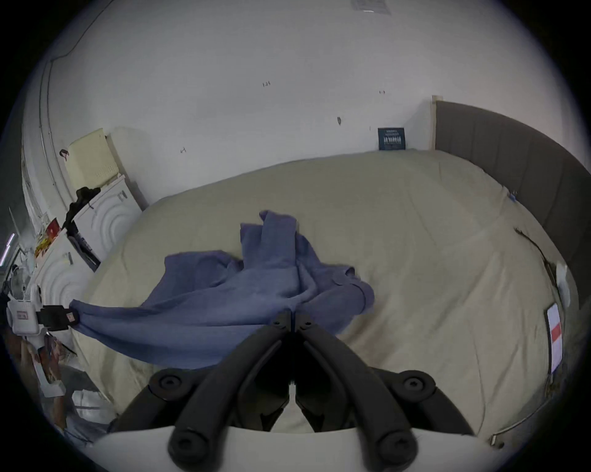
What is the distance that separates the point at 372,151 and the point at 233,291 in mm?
938

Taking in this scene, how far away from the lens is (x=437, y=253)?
0.891ft

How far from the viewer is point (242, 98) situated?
72.5 cm

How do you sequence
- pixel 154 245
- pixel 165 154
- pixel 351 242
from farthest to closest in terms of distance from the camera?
pixel 165 154 > pixel 154 245 > pixel 351 242

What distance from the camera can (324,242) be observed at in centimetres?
37.1

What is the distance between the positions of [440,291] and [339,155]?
838 mm

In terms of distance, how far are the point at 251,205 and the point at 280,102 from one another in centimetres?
63.6

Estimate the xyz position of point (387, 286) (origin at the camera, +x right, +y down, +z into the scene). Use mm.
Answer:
(152, 84, 258)

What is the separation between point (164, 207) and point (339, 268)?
1.065 m

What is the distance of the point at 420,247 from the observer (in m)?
0.294

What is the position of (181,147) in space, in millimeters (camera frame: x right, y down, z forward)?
(-751, -581, 891)

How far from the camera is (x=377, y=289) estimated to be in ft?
0.855

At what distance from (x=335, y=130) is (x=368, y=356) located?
99.8 centimetres

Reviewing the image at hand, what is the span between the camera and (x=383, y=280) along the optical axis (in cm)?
26.9

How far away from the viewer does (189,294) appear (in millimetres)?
309

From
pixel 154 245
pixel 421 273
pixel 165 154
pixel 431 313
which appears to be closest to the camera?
pixel 431 313

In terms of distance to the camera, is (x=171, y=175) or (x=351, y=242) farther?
(x=171, y=175)

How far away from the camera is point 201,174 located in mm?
1019

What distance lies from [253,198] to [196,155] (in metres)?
0.690

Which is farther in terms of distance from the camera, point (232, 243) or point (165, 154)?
point (165, 154)

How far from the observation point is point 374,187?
1.642 feet

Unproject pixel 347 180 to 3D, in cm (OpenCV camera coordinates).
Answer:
(17.9, -19.5, 57.5)

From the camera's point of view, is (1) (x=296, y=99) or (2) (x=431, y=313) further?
(1) (x=296, y=99)
